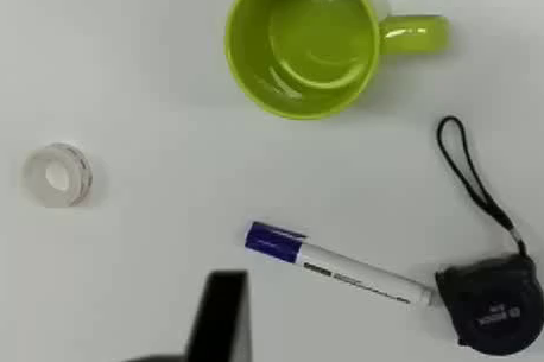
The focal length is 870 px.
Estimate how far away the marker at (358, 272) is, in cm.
59.2
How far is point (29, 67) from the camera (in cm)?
59.7
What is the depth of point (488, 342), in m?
0.58
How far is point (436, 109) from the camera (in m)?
0.56
